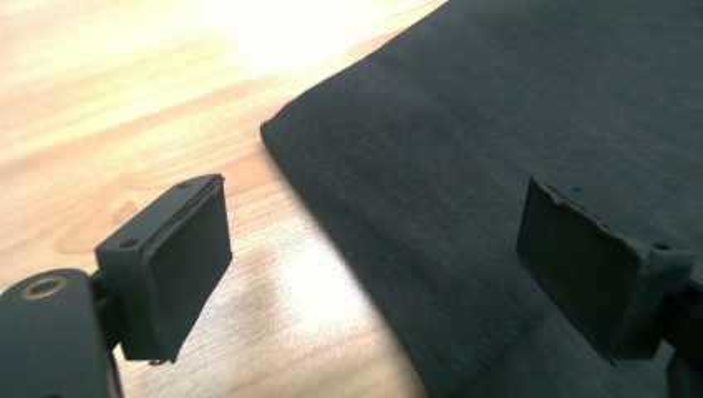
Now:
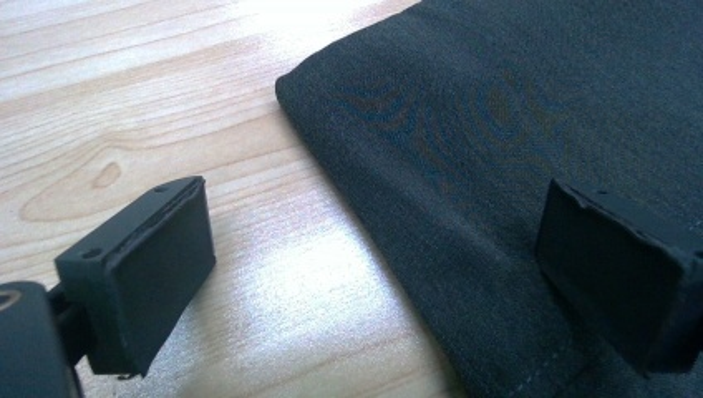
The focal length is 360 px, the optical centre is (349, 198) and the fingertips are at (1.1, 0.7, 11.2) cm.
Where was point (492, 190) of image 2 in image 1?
[442, 203]
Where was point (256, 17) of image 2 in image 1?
[241, 66]
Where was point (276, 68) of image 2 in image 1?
[260, 112]
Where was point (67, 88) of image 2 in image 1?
[86, 139]
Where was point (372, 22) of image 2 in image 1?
[339, 69]
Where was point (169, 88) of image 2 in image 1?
[172, 134]
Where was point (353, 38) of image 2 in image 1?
[324, 85]
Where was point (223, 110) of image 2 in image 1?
[217, 151]
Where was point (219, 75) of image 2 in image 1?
[213, 120]
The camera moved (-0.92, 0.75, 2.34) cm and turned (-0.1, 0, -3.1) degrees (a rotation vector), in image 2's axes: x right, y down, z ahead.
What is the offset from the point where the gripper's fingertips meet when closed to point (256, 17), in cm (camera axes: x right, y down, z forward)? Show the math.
Same point in image 1: (241, 66)
Lens distortion: small
Without the rotation = (241, 66) rotated by (0.1, 0, 3.1) degrees = (248, 60)
Parallax in y = 60 - 17 = 43 px
Pixels from centre = 60 - 198 = -138 px
Depth = (focal length * move down - pixels from centre * move ahead) / parallax = (360 * 0.75 - (-138) * 2.34) / 43 = (270 - (-322.92)) / 43 = 592.92 / 43 = 13.8 cm
Right of the camera = (x - centre x) * depth / focal length = (256 - 349) * 13.8 / 360 = -3.6 cm
Down from the camera = (y - centre y) * depth / focal length = (17 - 198) * 13.8 / 360 = -6.9 cm
From the fingertips = (right, down, depth) - fingertips = (-3.6, -6.9, 13.8) - (1.1, 0.7, 11.2) = (-4.7, -7.6, 2.6) cm
Between the fingers? no
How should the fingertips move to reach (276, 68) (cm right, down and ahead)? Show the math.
Same point in image 1: (260, 112)
Lens distortion: small
Without the rotation = (260, 112) rotated by (0.1, 0, 3.1) degrees = (265, 107)
Parallax in y = 107 - 68 = 39 px
Pixels from centre = 107 - 198 = -91 px
Depth = (focal length * move down - pixels from centre * move ahead) / parallax = (360 * 0.75 - (-91) * 2.34) / 39 = (270 - (-212.94)) / 39 = 482.94 / 39 = 12.4 cm
Right of the camera = (x - centre x) * depth / focal length = (276 - 349) * 12.4 / 360 = -2.5 cm
Down from the camera = (y - centre y) * depth / focal length = (68 - 198) * 12.4 / 360 = -4.5 cm
From the fingertips = (right, down, depth) - fingertips = (-2.5, -4.5, 12.4) - (1.1, 0.7, 11.2) = (-3.6, -5.2, 1.2) cm
Between the fingers? no
